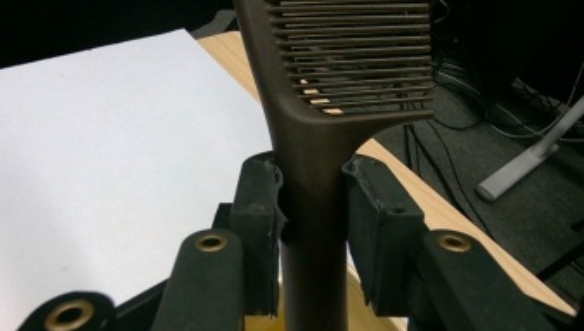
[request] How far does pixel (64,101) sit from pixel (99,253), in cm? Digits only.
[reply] 18.0
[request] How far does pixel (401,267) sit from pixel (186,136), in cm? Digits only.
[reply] 31.3
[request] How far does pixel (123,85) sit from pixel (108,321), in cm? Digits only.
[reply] 38.5
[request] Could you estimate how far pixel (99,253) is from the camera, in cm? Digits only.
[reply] 27.0
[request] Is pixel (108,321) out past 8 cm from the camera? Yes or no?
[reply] no
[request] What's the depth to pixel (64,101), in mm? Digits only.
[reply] 363
